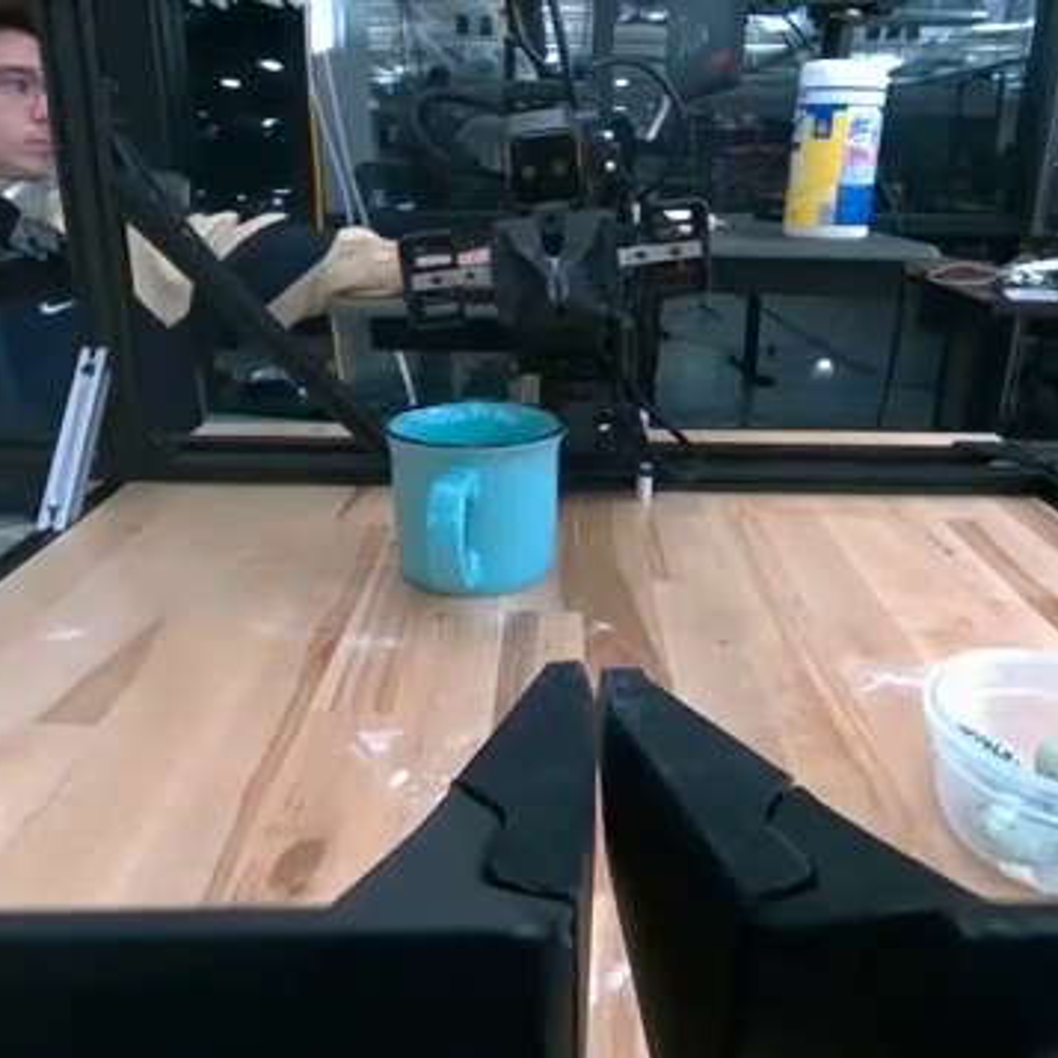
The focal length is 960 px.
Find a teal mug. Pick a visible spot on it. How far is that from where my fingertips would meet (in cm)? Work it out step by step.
Where the fingertips would meet: pixel (608, 700), depth ≈ 10.9 cm
Teal mug: pixel (475, 448), depth ≈ 52.6 cm
Ahead = object depth − fingertip depth = 52.6 − 10.9 = 41.7 cm
Right of the fingertips ≈ -3.2 cm
Down from the fingertips ≈ -6.7 cm
Distance = √(ahead² + right² + down²) = √(41.7² + (-3.2)² + (-6.7)²) = 42.4 cm
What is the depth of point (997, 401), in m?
3.07
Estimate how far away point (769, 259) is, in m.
1.22
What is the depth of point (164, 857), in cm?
35.7
